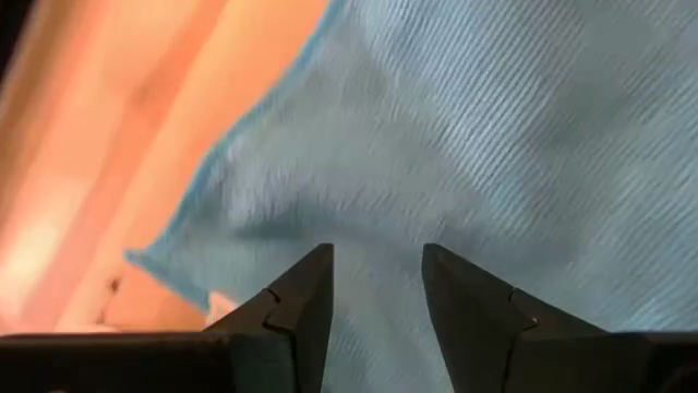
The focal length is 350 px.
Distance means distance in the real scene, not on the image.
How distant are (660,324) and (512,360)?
0.252 feet

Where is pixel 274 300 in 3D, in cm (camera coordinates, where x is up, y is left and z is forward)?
(-2.0, 1.5, 6.8)

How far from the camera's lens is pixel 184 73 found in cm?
14.7

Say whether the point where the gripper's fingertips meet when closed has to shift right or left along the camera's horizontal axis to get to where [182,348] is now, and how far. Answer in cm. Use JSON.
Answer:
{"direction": "left", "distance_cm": 2.7}

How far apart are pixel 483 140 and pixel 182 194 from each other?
12.0cm

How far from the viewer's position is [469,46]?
113 millimetres

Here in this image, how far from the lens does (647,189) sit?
4.04 inches

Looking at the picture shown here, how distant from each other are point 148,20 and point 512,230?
169 mm

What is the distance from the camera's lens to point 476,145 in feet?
0.369

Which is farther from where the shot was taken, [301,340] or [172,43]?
[172,43]

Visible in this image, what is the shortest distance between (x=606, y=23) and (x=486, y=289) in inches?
3.56

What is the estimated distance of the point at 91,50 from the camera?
16.2cm

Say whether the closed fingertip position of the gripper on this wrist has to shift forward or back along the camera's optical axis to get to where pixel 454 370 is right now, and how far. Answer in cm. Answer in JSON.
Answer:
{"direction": "back", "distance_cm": 2.6}

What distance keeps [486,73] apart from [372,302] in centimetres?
8.5

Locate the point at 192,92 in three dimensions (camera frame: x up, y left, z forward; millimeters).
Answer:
(45, 66, 147)

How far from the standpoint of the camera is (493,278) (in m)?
0.080

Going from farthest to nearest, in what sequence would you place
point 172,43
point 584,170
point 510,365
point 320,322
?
point 172,43, point 584,170, point 320,322, point 510,365

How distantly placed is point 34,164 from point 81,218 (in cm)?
4.1

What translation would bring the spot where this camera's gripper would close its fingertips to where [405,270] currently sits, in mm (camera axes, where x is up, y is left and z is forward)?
(-5, -8, 11)

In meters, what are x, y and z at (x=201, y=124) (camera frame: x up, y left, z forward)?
(0.031, 0.063, 0.146)

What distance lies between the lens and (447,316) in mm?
87

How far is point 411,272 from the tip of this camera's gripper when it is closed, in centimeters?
1.6

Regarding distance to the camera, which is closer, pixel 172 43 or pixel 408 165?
pixel 408 165

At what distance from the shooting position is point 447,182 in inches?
4.52

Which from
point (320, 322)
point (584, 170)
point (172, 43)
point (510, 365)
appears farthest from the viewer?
point (172, 43)

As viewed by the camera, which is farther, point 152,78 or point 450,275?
point 152,78

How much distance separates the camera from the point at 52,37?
6.64 inches
